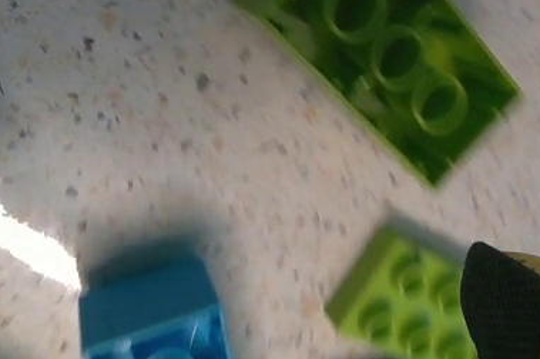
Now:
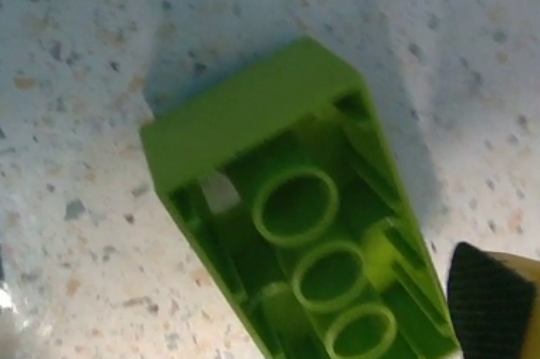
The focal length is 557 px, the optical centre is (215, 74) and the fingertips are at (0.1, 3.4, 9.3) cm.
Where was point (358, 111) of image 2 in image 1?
out of view
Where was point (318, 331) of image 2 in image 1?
[407, 108]
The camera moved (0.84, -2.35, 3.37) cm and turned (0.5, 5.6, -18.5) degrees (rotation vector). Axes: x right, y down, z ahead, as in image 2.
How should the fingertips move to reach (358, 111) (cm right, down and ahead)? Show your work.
In image 1: out of view, so can't triangulate
Depth by eye ~ 7.9 cm
Right of the camera = (x - centre x) * depth / focal length = (358 - 215) * 7.9 / 557 = 2.0 cm
Down from the camera = (y - centre y) * depth / focal length = (111 - 74) * 7.9 / 557 = 0.5 cm
Offset = (right, down, depth) - fingertips = (2.0, 0.5, 7.9) - (0.1, 3.4, 9.3) = (1.9, -2.9, -1.4) cm
Between the fingers? no
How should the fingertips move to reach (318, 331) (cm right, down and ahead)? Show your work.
In image 1: (407, 108)
Lens distortion: small
Without the rotation = (407, 108) rotated by (-0.5, -5.6, 18.5) degrees = (328, 161)
Parallax in y = 161 - 331 = -170 px
Pixels from centre = 161 - 74 = 87 px
Depth = (focal length * move down - pixels from centre * move ahead) / parallax = (557 * (-2.35) - 87 * 3.37) / (-170) = (-1308.95 - 293.19) / (-170) = -1602.14 / (-170) = 9.4 cm
Right of the camera = (x - centre x) * depth / focal length = (318 - 215) * 9.4 / 557 = 1.7 cm
Down from the camera = (y - centre y) * depth / focal length = (331 - 74) * 9.4 / 557 = 4.3 cm
Offset = (right, down, depth) - fingertips = (1.7, 4.3, 9.4) - (0.1, 3.4, 9.3) = (1.6, 0.9, 0.1) cm
Between the fingers? yes
